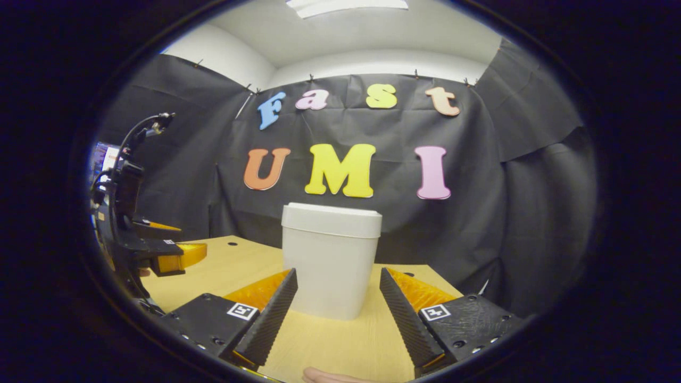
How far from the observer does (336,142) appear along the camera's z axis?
0.877 metres

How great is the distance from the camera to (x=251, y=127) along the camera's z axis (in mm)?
1021

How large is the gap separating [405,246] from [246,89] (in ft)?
5.826

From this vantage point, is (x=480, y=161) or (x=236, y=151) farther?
(x=236, y=151)

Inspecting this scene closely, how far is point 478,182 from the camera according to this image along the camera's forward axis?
2.140ft

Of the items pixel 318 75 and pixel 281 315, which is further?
pixel 318 75

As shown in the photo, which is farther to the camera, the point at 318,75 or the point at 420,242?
the point at 318,75

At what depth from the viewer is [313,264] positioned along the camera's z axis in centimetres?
30.7

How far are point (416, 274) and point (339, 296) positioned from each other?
0.478 meters

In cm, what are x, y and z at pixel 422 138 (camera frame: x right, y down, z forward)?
(41.3, -34.6, 76.7)

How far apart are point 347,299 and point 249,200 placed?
87.0 cm

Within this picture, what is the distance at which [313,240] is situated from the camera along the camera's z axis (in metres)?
0.305

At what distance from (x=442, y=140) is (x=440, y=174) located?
0.218 metres

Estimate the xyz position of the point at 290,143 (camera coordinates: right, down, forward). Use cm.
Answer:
(-30.7, -36.0, 93.3)

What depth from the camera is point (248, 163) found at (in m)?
0.967

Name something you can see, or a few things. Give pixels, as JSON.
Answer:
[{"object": "black cloth wall", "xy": [500, 213]}]

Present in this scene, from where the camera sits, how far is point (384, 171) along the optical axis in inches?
31.65

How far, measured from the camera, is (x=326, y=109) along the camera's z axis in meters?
0.922
